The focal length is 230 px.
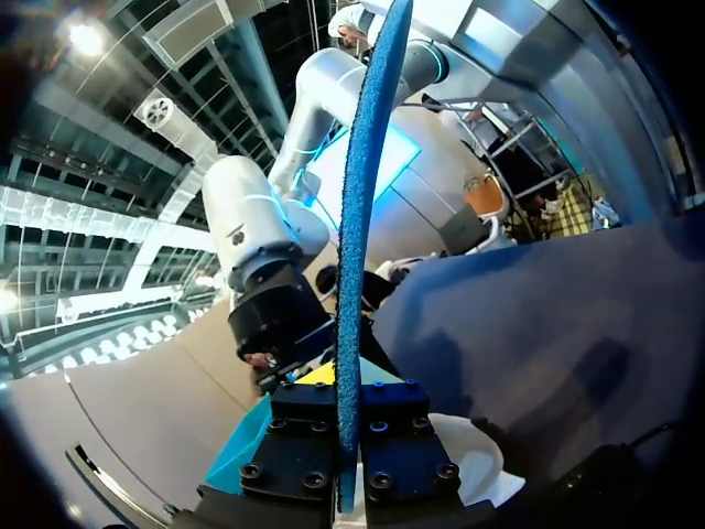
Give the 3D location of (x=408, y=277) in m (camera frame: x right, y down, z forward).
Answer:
(0.255, 0.032, 1.013)

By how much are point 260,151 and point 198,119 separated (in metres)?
2.365

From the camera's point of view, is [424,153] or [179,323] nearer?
[424,153]

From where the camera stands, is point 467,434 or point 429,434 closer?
point 429,434

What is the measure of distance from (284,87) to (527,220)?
560.6 centimetres

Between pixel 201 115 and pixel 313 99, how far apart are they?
5149 millimetres

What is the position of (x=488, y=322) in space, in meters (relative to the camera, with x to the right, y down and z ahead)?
(0.230, 0.087, 0.334)

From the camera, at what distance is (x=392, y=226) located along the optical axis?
217.7 cm

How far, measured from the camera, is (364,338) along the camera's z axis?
212 mm

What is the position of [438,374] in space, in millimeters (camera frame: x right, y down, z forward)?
(149, 175, 345)

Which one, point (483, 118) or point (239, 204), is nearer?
point (239, 204)

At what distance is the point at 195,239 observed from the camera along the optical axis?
501.4 cm

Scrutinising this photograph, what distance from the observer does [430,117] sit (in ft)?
6.242

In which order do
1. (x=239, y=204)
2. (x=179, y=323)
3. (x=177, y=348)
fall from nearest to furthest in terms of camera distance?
(x=239, y=204) → (x=177, y=348) → (x=179, y=323)

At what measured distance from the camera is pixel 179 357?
1.765 metres

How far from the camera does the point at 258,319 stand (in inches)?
5.93

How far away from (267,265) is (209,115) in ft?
18.097

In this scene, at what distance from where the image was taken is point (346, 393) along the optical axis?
0.062m

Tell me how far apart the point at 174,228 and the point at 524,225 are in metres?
6.018

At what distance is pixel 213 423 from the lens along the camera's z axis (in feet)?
4.991

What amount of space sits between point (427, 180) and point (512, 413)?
2.077 metres

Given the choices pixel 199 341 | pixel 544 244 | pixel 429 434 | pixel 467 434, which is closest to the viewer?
pixel 429 434

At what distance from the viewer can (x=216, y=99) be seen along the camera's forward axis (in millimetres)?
3315
